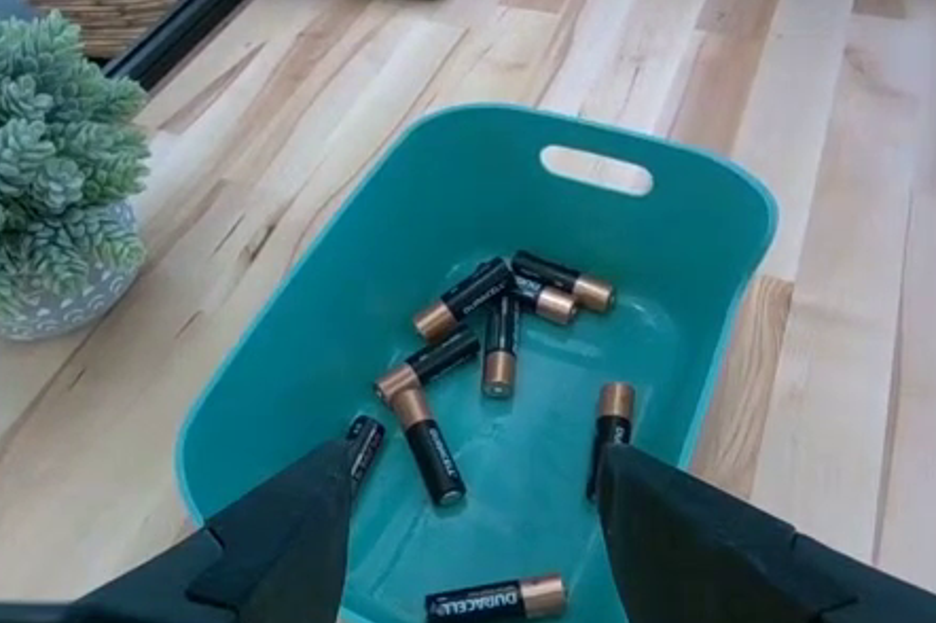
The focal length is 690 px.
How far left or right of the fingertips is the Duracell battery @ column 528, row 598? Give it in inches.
right: 1.1

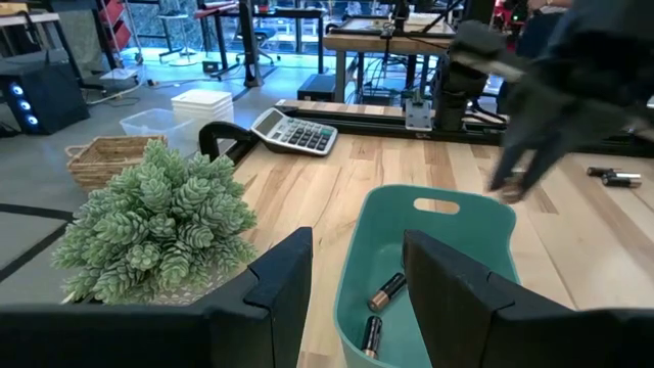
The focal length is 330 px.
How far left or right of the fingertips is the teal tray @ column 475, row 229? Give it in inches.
right: 5.6

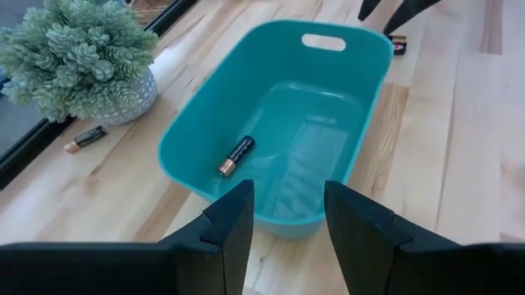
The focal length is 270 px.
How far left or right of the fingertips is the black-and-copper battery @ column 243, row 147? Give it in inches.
left: 1.3

